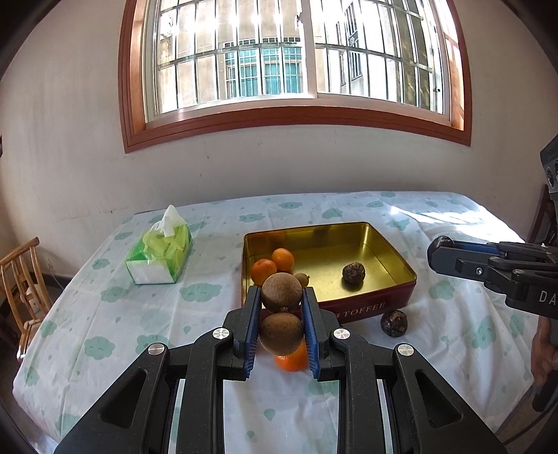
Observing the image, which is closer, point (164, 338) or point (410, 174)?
point (164, 338)

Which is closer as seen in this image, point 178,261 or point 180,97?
point 178,261

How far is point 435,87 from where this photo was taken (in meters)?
0.703

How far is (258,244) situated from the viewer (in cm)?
38.4

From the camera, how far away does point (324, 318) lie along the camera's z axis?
0.304ft

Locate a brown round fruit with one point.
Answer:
(281, 292)

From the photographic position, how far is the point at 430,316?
0.776 ft

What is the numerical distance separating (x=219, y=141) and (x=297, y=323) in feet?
2.402

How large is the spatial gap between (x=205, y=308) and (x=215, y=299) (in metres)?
0.022

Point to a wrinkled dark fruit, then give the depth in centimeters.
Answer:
[353,272], 31.1 centimeters

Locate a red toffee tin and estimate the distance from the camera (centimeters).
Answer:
(391, 251), 31.3 centimeters

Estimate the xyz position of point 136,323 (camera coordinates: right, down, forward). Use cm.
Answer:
(-21.8, 13.1, 25.3)

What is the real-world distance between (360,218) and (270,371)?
0.418 metres

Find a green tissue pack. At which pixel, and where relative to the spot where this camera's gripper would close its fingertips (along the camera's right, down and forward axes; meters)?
[160,255], offset (-0.199, -0.003, 0.189)

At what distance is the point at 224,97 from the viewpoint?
787 mm

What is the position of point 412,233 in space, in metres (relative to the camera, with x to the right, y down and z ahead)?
(0.297, -0.008, 0.417)

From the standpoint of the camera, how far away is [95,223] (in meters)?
0.818

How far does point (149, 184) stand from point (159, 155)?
13.1 centimetres

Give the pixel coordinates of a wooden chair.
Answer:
(21,279)

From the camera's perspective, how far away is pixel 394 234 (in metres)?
0.429

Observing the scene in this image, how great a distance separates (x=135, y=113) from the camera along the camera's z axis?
614mm

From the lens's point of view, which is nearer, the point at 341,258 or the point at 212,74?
the point at 341,258

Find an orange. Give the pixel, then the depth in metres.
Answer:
(293, 360), 0.193 metres
